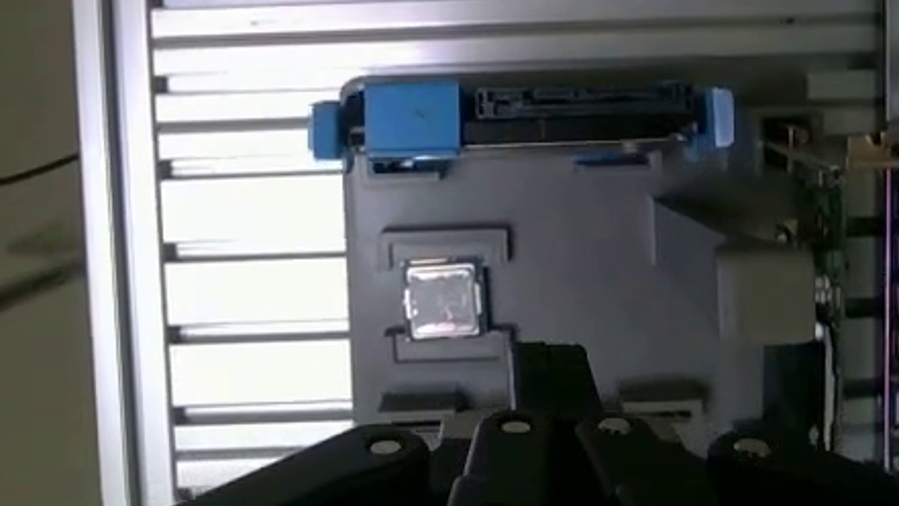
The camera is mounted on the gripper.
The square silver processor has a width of 1.4 inches.
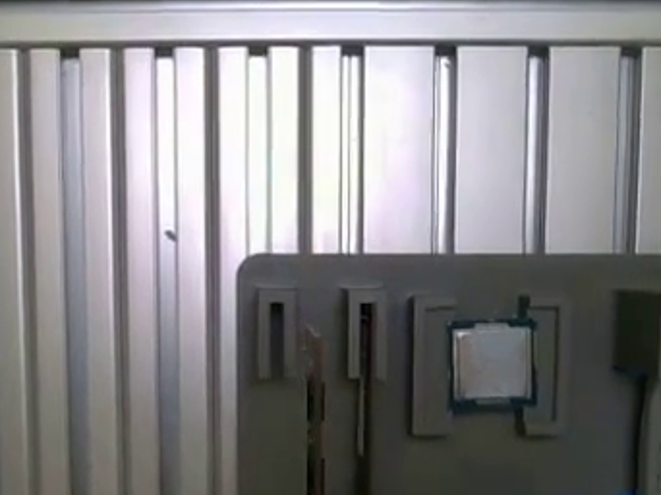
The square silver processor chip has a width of 1.3 inches.
